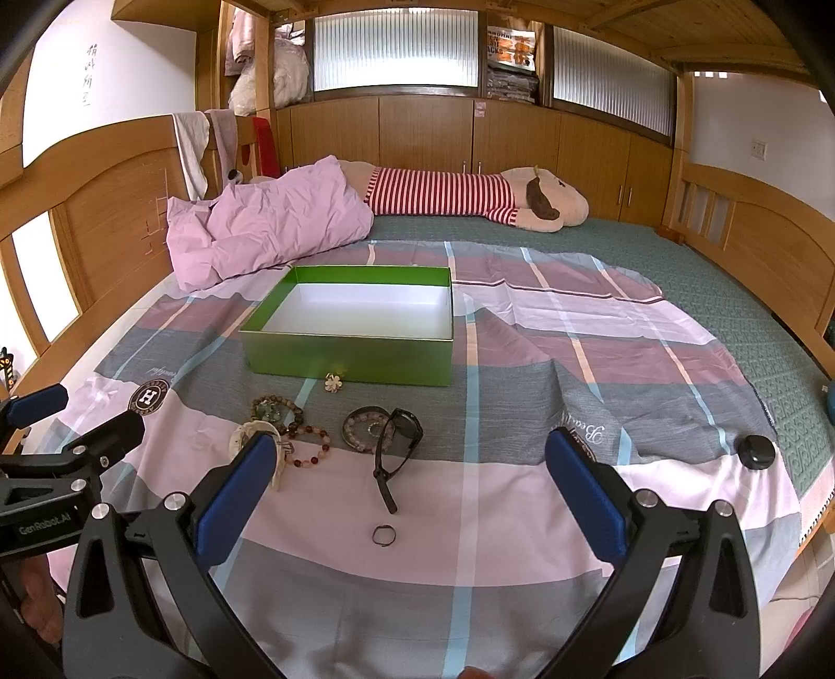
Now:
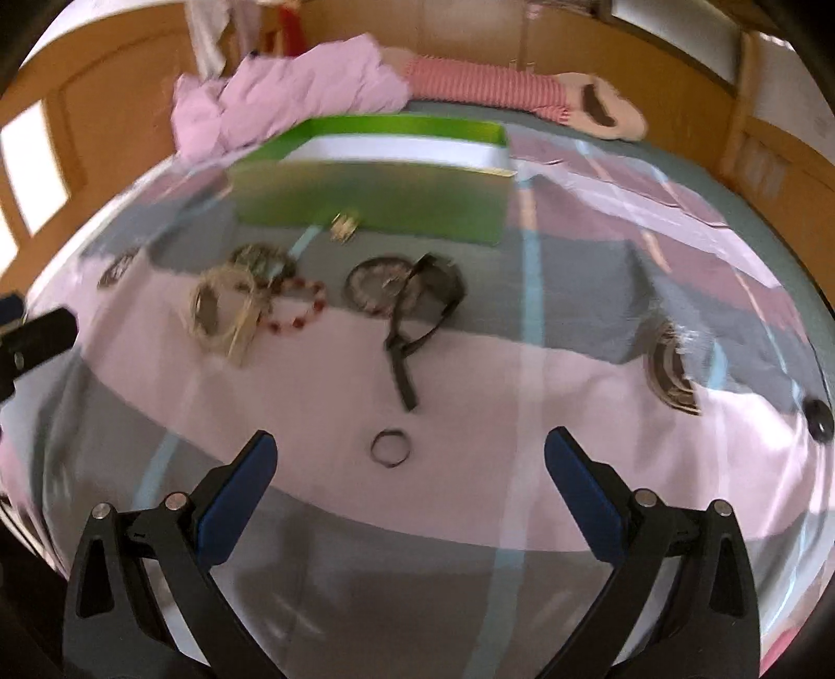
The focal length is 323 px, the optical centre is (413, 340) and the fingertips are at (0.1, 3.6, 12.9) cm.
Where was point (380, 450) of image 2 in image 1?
[378, 537]
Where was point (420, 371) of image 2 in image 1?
[398, 487]
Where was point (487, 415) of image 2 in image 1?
[443, 511]
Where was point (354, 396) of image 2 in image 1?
[358, 507]
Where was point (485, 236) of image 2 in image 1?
[437, 381]
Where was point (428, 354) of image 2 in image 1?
[402, 476]
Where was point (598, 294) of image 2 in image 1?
[523, 414]
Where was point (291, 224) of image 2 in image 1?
[292, 374]
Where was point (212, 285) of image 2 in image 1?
[247, 432]
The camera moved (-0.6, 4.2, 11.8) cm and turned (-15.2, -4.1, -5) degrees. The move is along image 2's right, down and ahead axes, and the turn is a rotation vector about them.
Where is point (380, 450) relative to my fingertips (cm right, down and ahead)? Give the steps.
Match in image 1: (378, 537)
Lens distortion: too large to triangulate
Estimated depth ≈ 16.2 cm
Right of the camera ≈ -1.7 cm
Down from the camera ≈ 5.8 cm
Offset = (right, down, depth) − fingertips = (-1.7, 5.8, 16.2) − (0.1, 3.6, 12.9) = (-1.8, 2.2, 3.3) cm
Would closing now pinch that exact spot? no
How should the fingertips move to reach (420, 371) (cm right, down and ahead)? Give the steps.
Match in image 1: (398, 487)
Lens distortion: too large to triangulate
Estimated depth ≈ 19.5 cm
Right of the camera = (x − centre x) × depth ÷ focal length = (420 − 413) × 19.5 ÷ 323 = 0.4 cm
Down from the camera = (y − centre y) × depth ÷ focal length = (371 − 340) × 19.5 ÷ 323 = 1.9 cm
Offset = (right, down, depth) − fingertips = (0.4, 1.9, 19.5) − (0.1, 3.6, 12.9) = (0.3, -1.7, 6.6) cm
Would closing now pinch that exact spot? no
